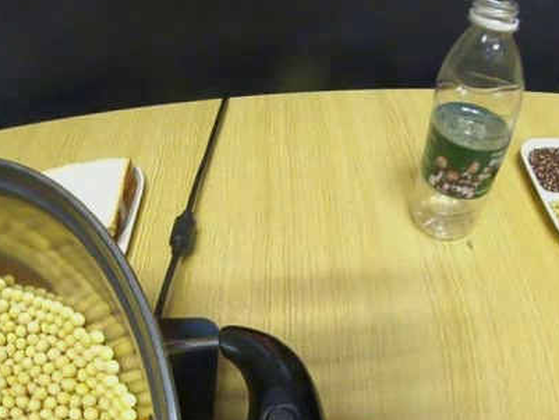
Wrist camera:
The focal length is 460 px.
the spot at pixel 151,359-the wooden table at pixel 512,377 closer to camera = The spot at pixel 151,359.
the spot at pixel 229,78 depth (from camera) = 55.9 centimeters.
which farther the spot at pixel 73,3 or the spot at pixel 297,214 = The spot at pixel 73,3.
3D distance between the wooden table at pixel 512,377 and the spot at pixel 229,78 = 48.2 centimeters.
